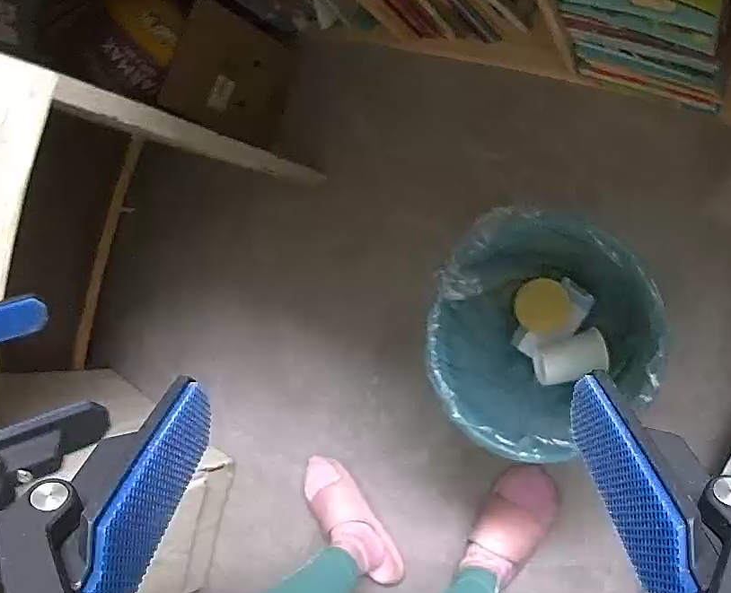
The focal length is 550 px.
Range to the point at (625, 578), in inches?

27.1 inches

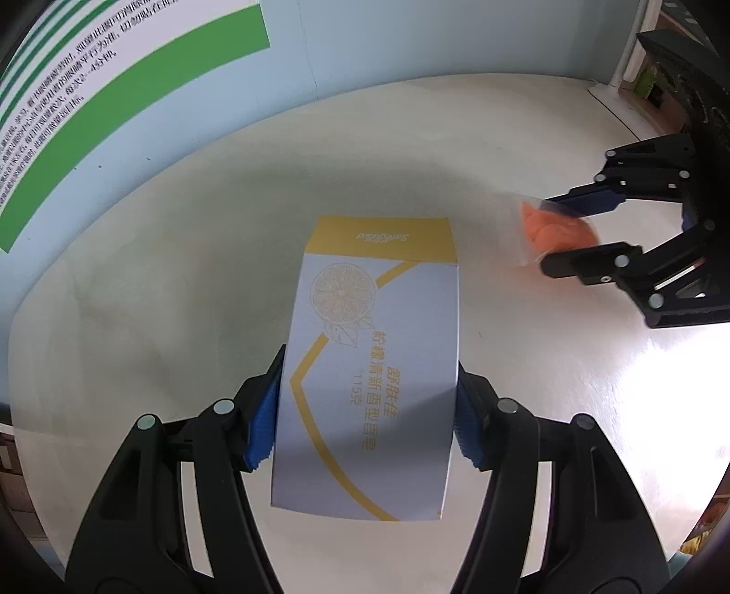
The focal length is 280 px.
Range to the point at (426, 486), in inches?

2.7 inches

